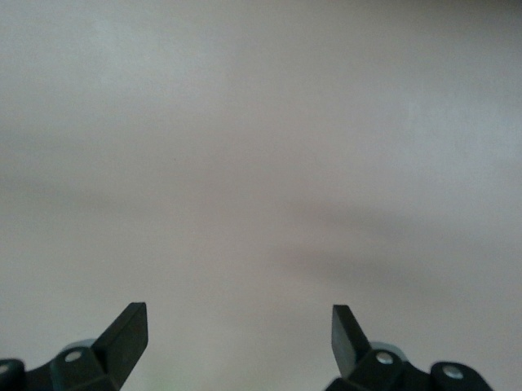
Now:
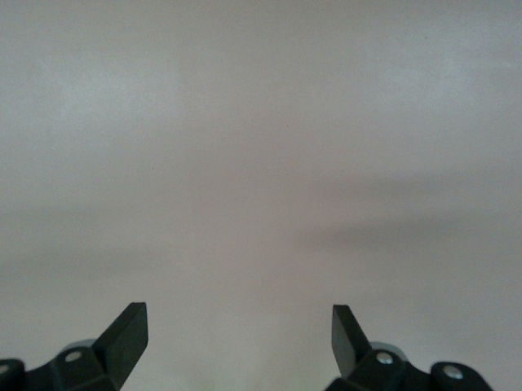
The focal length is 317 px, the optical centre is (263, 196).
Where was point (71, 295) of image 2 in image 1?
[55, 255]
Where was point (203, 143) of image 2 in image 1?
[231, 150]
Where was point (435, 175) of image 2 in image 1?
[434, 243]
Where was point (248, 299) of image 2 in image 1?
[226, 307]
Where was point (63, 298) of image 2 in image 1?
[45, 256]
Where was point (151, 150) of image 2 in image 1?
[179, 141]
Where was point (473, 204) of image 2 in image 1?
[459, 279]
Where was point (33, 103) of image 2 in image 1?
[78, 60]
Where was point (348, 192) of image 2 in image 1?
[351, 236]
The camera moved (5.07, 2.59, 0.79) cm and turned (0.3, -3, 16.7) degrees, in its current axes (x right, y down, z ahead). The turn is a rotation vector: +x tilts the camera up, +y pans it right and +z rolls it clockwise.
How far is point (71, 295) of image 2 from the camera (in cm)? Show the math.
Match in image 1: (55, 255)
Lens distortion: small
With the camera's turn undone = (55, 255) rotated by (-0.3, 3, -16.7) degrees = (102, 308)
Shift in x = 102 - 71 = 31 px
Pixels from centre = 102 - 263 = -161 px
Depth = (focal length * move right - pixels from centre * move ahead) / shift = (317 * 5.07 - (-161) * 0.79) / 31 = (1607.19 - (-127.19)) / 31 = 1734.38 / 31 = 55.9 cm
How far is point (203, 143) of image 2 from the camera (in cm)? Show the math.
Match in image 1: (231, 150)
Lens distortion: small
With the camera's turn undone = (231, 150) rotated by (-0.3, 3, -16.7) degrees = (236, 161)
Shift in x = 236 - 203 = 33 px
Pixels from centre = 236 - 263 = -27 px
Depth = (focal length * move right - pixels from centre * move ahead) / shift = (317 * 5.07 - (-27) * 0.79) / 33 = (1607.19 - (-21.33)) / 33 = 1628.52 / 33 = 49.3 cm
